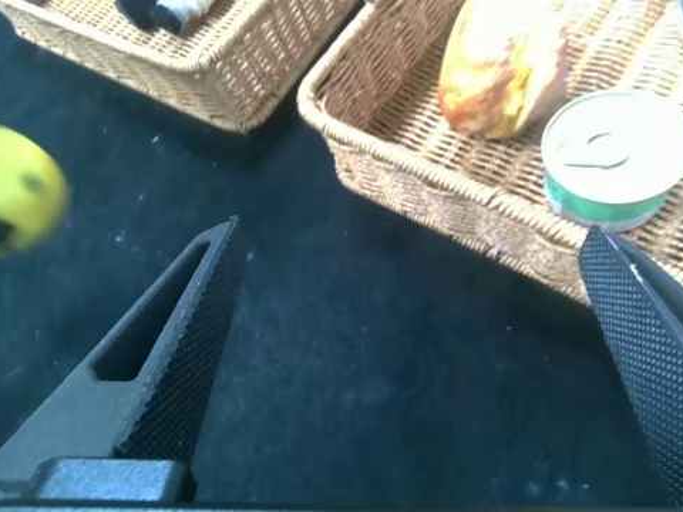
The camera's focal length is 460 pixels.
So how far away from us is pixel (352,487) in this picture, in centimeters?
23.0 centimeters.
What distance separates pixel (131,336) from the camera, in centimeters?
9.0 centimeters.
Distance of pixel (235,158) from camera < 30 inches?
Yes.
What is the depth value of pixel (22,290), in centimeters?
37.1 centimeters.
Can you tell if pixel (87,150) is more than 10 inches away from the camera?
Yes.
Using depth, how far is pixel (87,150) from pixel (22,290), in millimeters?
131 millimeters.
